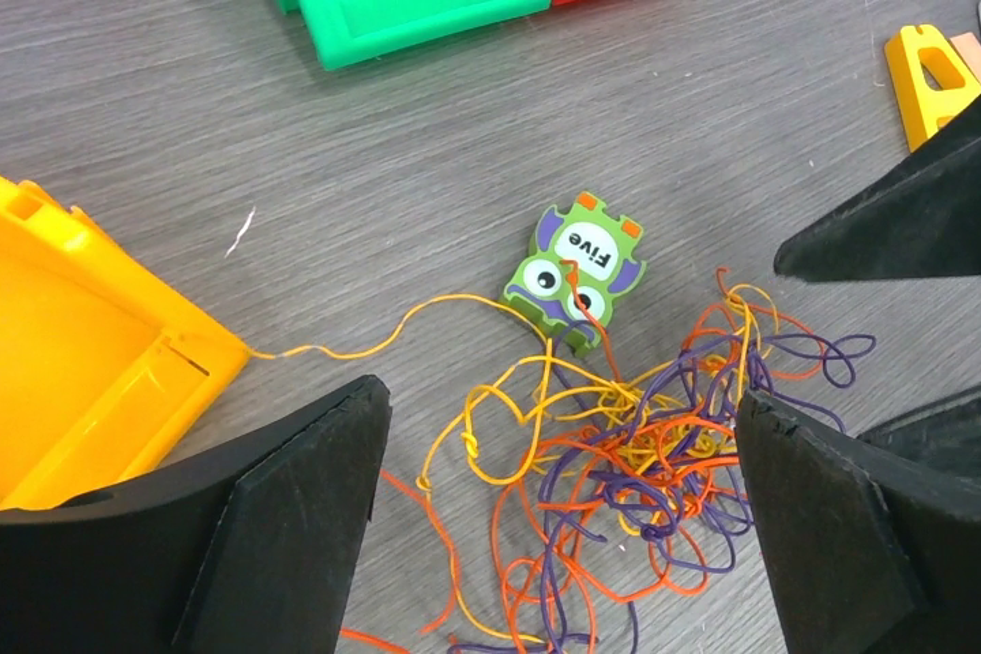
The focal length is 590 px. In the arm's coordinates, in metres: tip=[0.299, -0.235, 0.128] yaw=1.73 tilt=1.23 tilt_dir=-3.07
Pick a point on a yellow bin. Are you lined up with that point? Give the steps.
Yellow bin: pixel (121, 398)
Where the gripper would land if lowered straight down: (497, 459)
Offset right in the image ≈ -0.126 m
Offset up in the image ≈ 0.008 m
Image right, in the arm's axes = (cos(yaw), sin(yaw)) = (cos(1.73), sin(1.73)) = (-0.159, 0.987)
Image up, in the arm's axes = (-sin(yaw), cos(yaw)) = (-0.987, -0.159)
Move = offset right × image right + offset up × image up = -0.126 × (-0.159, 0.987) + 0.008 × (-0.987, -0.159) = (0.012, -0.126) m
New position = tip + move = (0.299, -0.235) + (0.012, -0.126) = (0.311, -0.361) m
Length of the move = √(0.012² + (-0.126)²) = 0.127 m
Lined up (within 0.02 m)? 0.127 ≥ 0.02, so no
